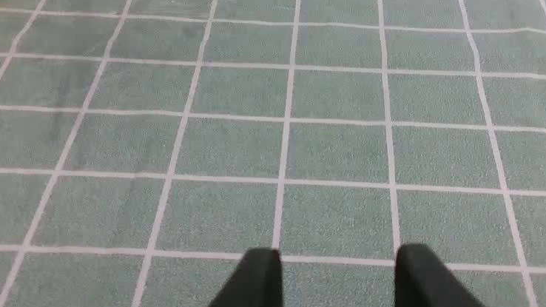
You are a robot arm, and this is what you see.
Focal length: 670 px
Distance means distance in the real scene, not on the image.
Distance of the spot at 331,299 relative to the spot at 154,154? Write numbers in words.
Eleven centimetres.
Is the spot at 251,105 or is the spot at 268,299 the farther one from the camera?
The spot at 251,105.
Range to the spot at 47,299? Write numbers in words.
Twenty-five centimetres.
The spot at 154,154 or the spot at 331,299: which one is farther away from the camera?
The spot at 154,154.
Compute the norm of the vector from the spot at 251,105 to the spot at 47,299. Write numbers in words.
Thirteen centimetres.
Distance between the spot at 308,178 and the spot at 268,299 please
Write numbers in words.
Nineteen centimetres.
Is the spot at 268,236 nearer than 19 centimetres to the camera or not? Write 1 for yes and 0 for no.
0
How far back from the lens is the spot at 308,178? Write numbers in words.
Twenty-nine centimetres.
